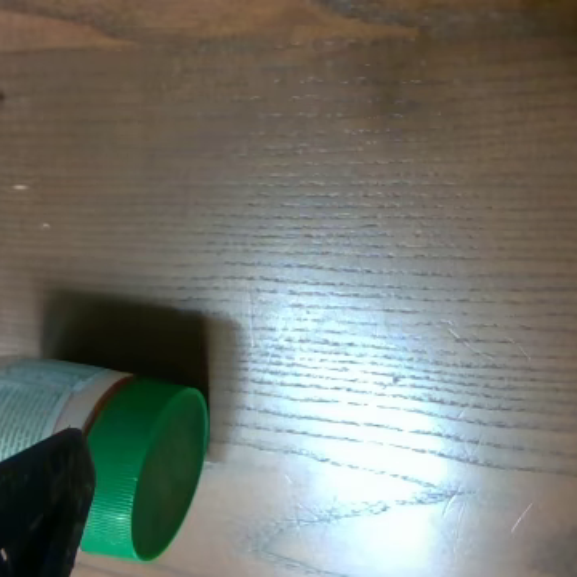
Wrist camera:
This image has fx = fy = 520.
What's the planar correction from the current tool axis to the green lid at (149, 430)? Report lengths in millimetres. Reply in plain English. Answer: Go 70mm to the left and 51mm down.
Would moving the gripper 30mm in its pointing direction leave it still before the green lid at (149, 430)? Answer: Yes.
